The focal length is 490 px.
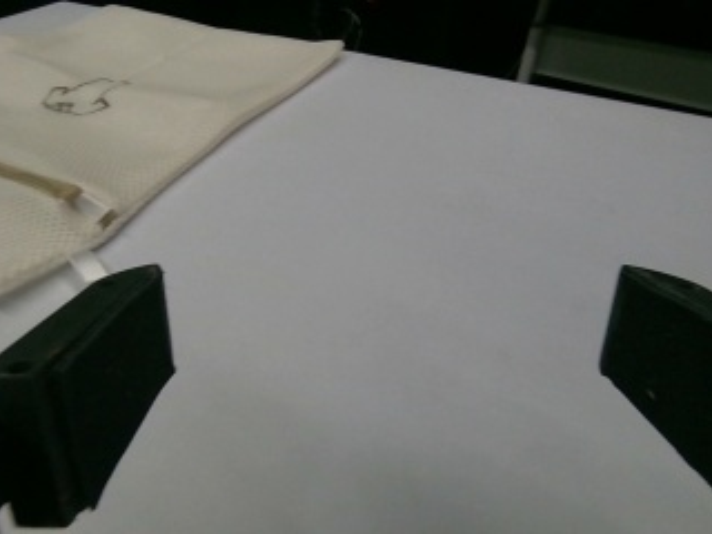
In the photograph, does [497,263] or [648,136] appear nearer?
[497,263]

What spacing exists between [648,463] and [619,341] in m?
0.12

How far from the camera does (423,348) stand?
0.703 ft

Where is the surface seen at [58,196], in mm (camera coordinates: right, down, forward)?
(-163, -39, 260)

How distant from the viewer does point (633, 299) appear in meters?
0.09

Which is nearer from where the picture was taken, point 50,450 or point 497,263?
point 50,450

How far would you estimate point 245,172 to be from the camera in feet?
1.01

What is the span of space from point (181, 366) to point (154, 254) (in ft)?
0.24

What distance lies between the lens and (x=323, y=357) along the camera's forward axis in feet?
0.68

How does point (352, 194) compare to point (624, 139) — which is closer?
point (352, 194)

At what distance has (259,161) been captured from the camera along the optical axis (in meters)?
0.32

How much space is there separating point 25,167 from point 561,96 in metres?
0.40

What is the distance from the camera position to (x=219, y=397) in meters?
0.19

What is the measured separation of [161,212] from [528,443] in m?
0.22

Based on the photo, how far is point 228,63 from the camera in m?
0.43

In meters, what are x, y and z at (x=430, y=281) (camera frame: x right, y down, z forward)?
(0.037, 0.007, 0.245)

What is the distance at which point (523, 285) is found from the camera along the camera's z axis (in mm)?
245

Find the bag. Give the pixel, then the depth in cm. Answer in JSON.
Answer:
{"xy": [14, 145], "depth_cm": 31.5}
